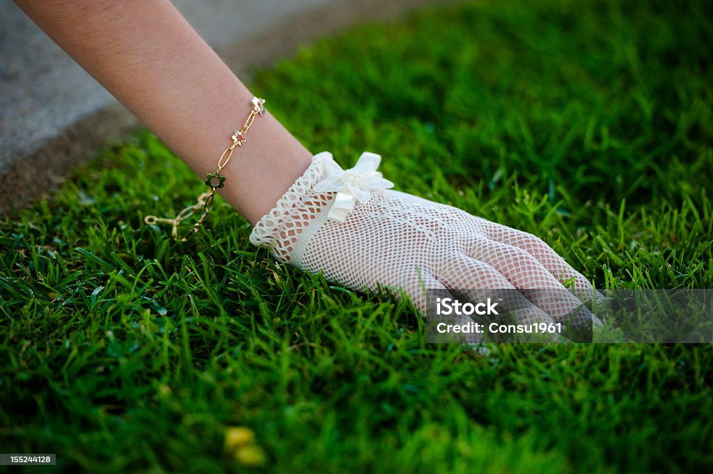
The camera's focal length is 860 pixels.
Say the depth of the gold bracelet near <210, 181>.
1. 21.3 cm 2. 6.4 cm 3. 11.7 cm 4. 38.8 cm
4. 38.8 cm
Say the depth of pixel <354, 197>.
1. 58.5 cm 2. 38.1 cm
2. 38.1 cm
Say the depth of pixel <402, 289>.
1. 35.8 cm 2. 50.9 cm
1. 35.8 cm
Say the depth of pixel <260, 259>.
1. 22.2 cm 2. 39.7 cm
2. 39.7 cm
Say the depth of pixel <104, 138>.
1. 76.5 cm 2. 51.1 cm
2. 51.1 cm
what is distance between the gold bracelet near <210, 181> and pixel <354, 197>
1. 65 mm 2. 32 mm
1. 65 mm
